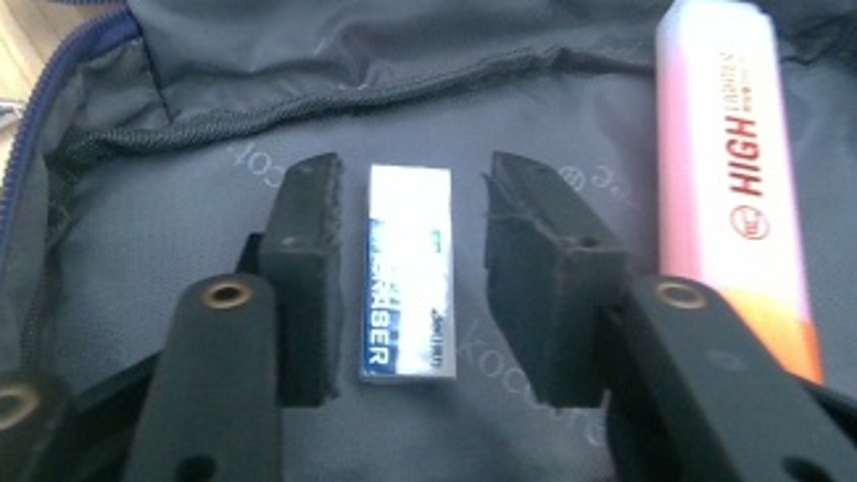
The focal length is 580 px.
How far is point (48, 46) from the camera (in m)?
0.153
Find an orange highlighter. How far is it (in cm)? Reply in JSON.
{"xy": [729, 204], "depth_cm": 11.1}
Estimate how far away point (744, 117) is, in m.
0.121
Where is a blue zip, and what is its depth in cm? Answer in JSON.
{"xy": [112, 30], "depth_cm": 12.6}
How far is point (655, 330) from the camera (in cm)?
6.2
